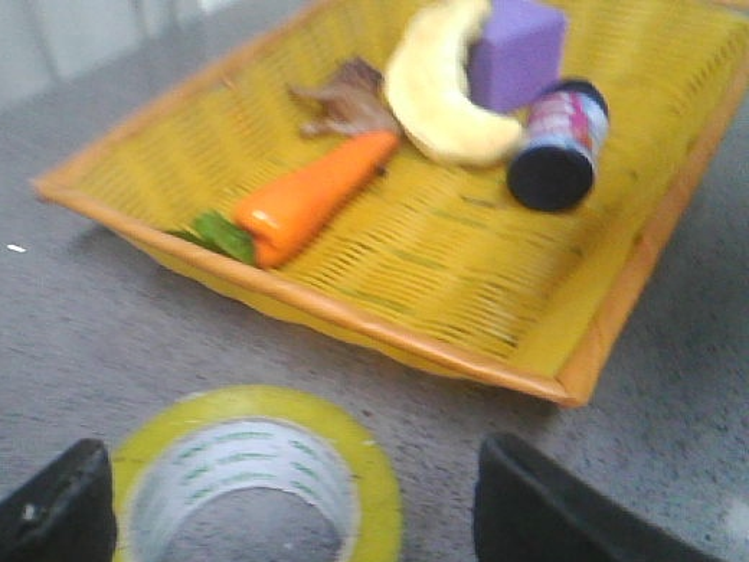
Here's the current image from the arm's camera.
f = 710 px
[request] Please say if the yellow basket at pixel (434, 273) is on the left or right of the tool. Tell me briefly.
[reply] Right.
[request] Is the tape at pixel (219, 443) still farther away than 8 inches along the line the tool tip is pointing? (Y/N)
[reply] N
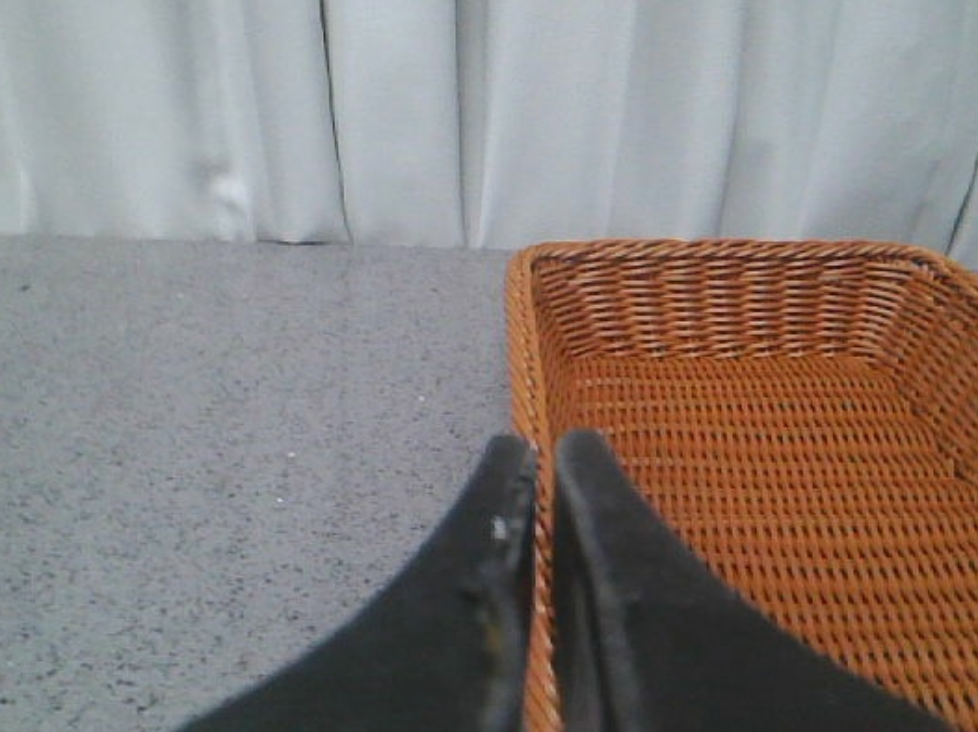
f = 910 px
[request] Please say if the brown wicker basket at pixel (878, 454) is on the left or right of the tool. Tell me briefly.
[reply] Right.
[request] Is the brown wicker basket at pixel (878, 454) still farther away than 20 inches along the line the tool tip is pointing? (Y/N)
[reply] N
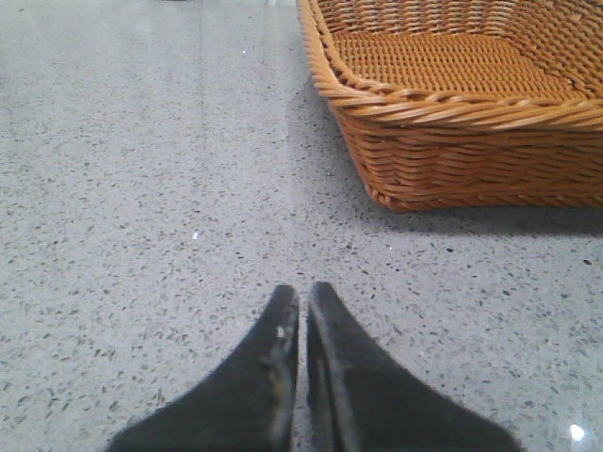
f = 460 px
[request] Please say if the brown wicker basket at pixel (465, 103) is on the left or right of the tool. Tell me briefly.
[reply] Right.
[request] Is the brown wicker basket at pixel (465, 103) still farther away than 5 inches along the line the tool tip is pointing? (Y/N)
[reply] N
